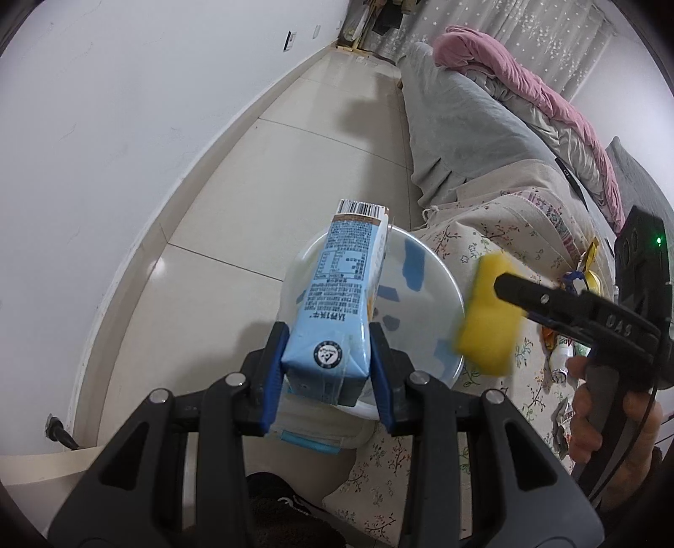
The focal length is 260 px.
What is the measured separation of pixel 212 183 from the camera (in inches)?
24.01

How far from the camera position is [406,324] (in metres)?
0.320

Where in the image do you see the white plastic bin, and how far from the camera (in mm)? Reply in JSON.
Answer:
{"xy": [425, 295], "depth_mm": 285}

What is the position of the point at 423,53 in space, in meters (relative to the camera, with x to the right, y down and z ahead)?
(0.495, -1.079, 0.922)

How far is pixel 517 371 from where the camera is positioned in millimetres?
206

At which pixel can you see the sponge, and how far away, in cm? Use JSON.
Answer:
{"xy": [488, 316], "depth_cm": 15.8}

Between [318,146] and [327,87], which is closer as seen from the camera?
[318,146]

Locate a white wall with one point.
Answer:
(105,147)

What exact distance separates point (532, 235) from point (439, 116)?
575 mm

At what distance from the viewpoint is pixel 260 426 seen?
6.1 centimetres

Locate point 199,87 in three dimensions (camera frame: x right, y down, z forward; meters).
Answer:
(-0.260, -0.363, 0.388)

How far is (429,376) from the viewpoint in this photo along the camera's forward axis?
7.4 centimetres

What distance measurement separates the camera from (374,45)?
1.850 meters

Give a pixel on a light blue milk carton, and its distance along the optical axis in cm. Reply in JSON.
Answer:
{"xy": [337, 295], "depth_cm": 11.2}

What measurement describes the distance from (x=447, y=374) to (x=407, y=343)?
0.106 metres

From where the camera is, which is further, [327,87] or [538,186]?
[327,87]

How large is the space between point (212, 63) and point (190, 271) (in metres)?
0.451

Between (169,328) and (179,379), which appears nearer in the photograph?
(179,379)

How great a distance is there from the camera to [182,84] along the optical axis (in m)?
0.334

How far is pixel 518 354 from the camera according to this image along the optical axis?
217mm

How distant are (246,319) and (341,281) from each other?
1.331 ft
